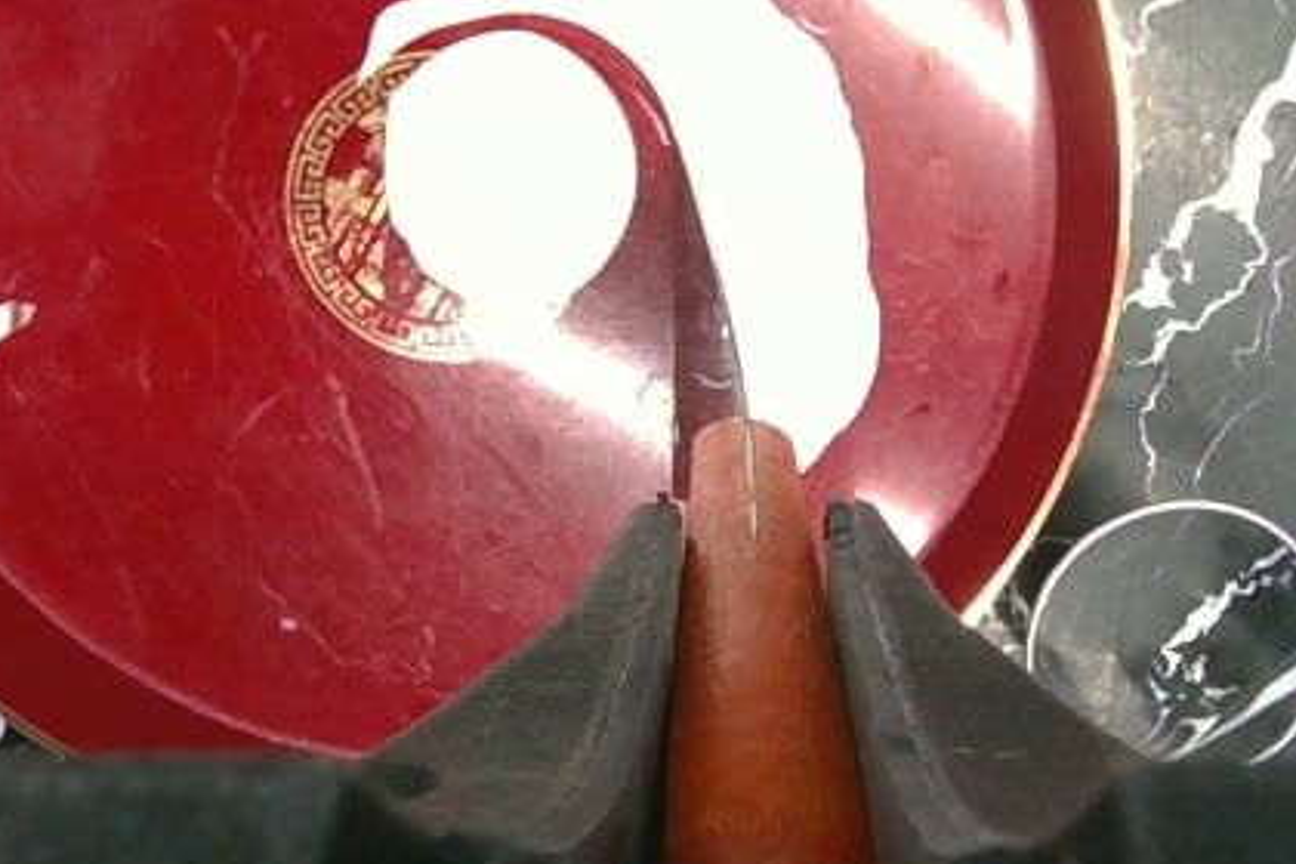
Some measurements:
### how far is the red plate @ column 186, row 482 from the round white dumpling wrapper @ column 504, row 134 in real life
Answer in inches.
4.4 inches

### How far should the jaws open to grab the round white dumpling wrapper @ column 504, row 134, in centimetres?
5.6 centimetres

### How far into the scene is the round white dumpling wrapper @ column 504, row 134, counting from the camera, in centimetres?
30.0 centimetres

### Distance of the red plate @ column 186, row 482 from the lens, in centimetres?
31.4 centimetres

